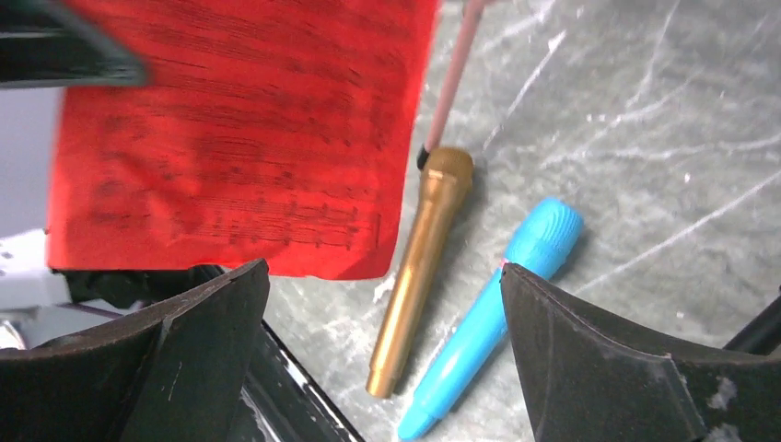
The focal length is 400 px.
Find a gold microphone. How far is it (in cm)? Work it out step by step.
Location: (446, 175)
Edge pixels: (367, 390), (457, 150)
Apparent span = sqrt((457 - 367)^2 + (390 - 150)^2) = 256 px
Actual span: about 23.2 cm
Distance = focal length * actual span / apparent span = 400 * 23.2 / 256 = 36.2 cm
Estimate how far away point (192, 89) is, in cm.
21.6
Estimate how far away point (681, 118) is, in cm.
32.8
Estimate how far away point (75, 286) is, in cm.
39.0
